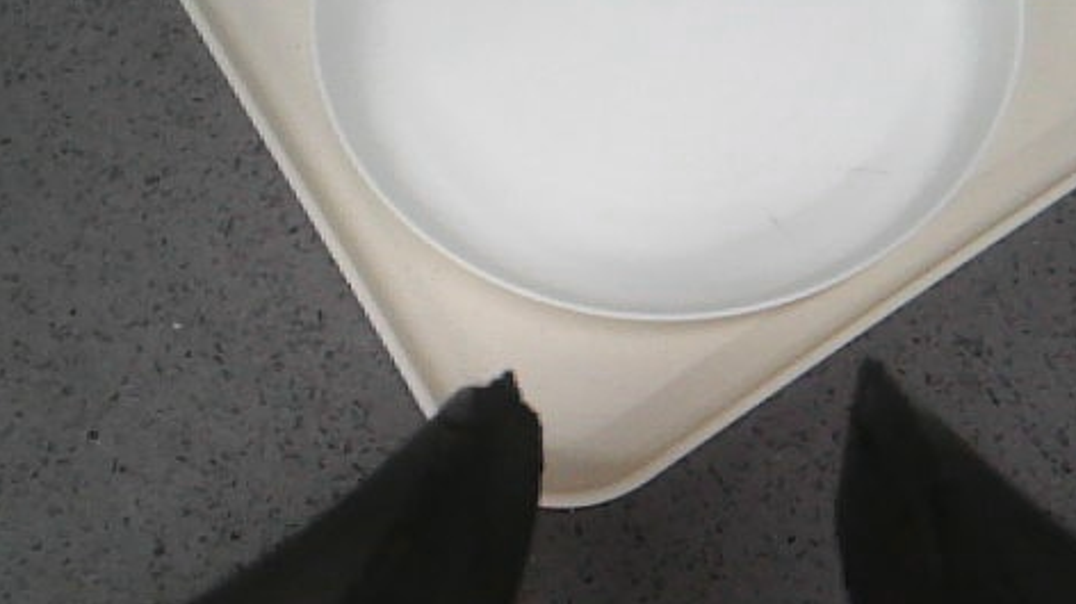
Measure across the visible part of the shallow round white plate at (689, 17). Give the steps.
Physical span ≈ 18.5 cm
Edge pixels: (315, 17), (1020, 17)
Span in the image = 1020 - 315 = 705 px
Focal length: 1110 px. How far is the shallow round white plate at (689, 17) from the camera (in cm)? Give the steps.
Distance from the camera = focal length × physical span / span in the image = 1110 × 18.5 / 705 = 29.1 cm
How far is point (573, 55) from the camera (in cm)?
30.5
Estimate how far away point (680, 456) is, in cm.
26.2
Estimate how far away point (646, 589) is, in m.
0.25
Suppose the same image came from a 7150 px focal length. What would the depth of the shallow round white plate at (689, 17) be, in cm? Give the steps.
Distance from the camera = focal length × physical span / span in the image = 7150 × 18.5 / 705 = 187.6 cm
